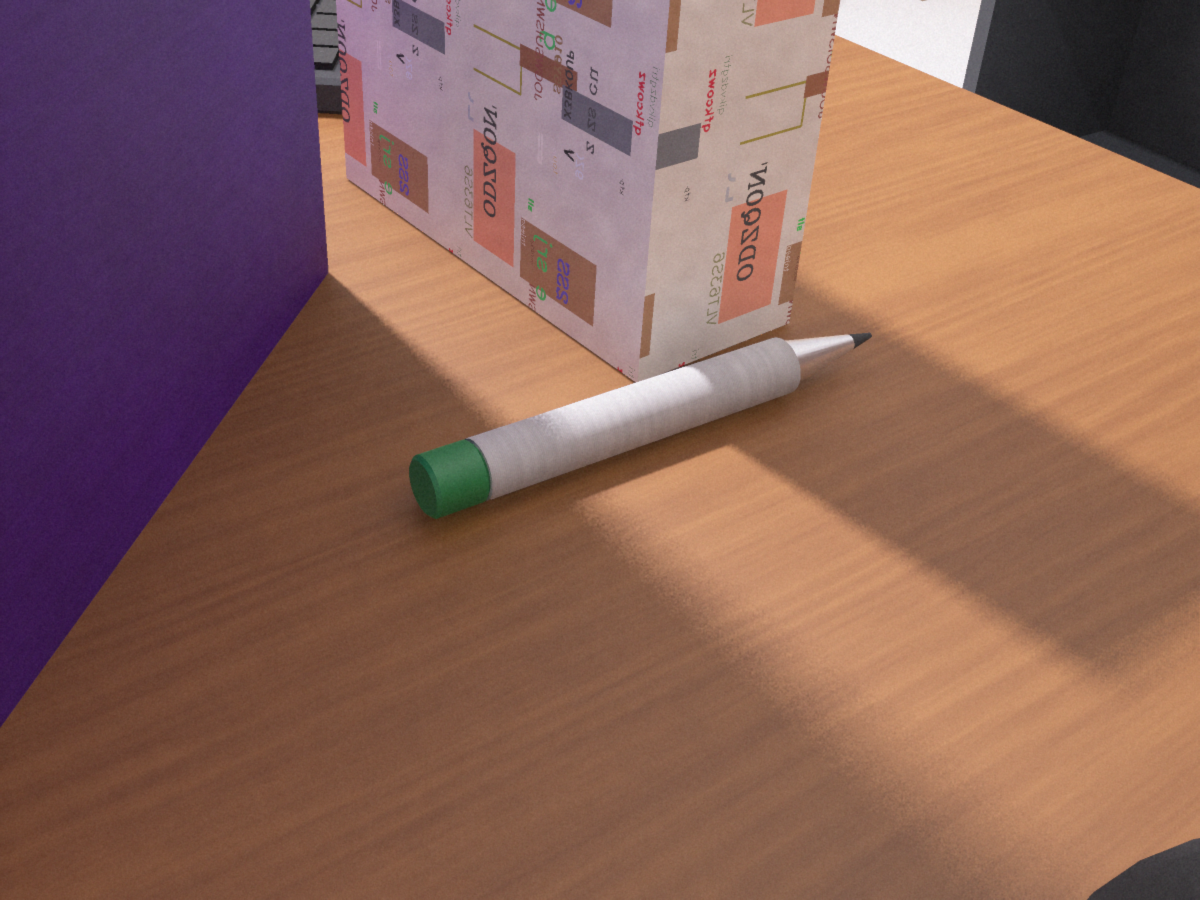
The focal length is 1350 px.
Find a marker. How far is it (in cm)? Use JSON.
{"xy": [615, 422], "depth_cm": 32.9}
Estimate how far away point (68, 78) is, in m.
0.25
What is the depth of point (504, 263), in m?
0.40
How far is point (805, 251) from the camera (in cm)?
43.8
